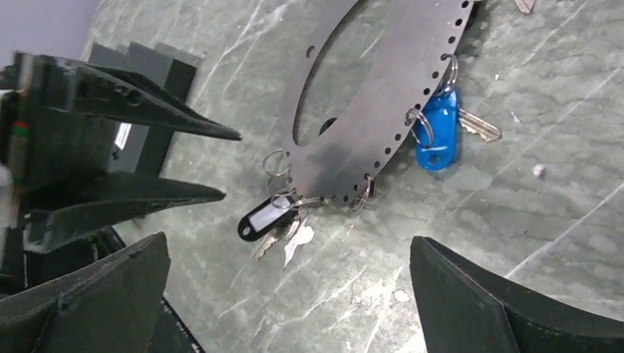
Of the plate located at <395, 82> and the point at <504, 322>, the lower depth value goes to the point at <504, 322>.
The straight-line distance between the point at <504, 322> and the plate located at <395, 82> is 191mm.
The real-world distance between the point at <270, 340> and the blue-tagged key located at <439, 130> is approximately 178mm.
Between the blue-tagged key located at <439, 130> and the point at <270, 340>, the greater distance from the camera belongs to the point at <270, 340>.
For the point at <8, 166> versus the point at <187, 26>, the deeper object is the point at <187, 26>.
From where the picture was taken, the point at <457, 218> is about 223mm away.
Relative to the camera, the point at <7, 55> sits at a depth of 571mm.
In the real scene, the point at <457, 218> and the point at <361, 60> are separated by 121mm, point to point.
